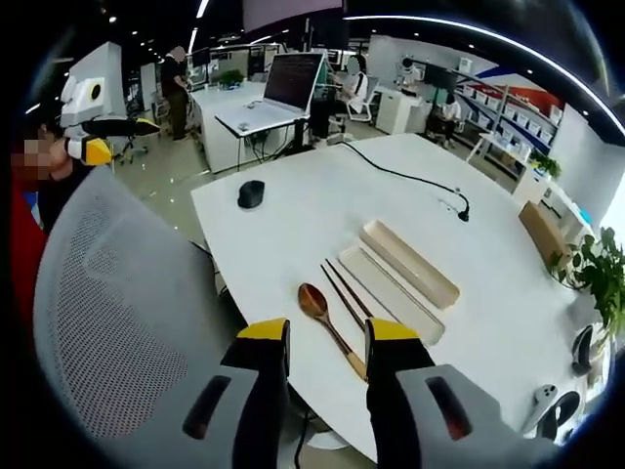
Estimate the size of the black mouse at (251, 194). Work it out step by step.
Real size ≈ 5.8 cm
Edge pixels: (239, 192), (263, 196)
Size in pixels = √((263 − 239)² + (196 − 192)²) = 24 px
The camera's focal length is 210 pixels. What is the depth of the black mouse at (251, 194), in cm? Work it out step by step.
Depth = focal length × real size / size in pixels = 210 × 5.8 / 24 = 50.8 cm
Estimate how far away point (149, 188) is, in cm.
188.4
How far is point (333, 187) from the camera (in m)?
0.565
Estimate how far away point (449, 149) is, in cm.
373.2
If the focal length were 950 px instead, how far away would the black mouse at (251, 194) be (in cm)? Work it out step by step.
Depth = focal length × real size / size in pixels = 950 × 5.8 / 24 = 229.6 cm
